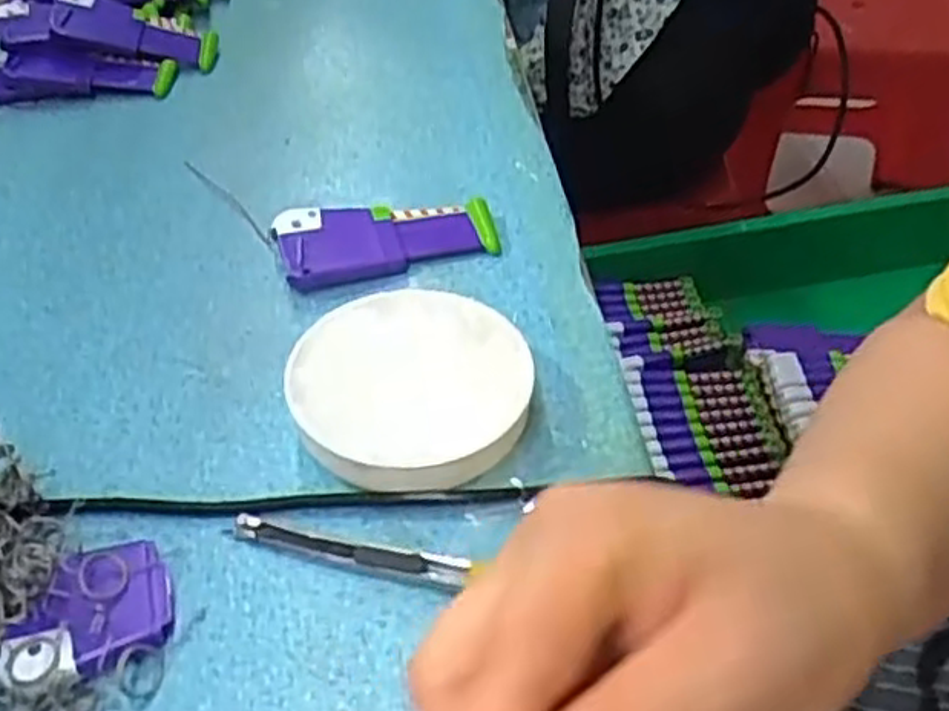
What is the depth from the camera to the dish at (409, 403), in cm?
43.0
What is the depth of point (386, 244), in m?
0.518
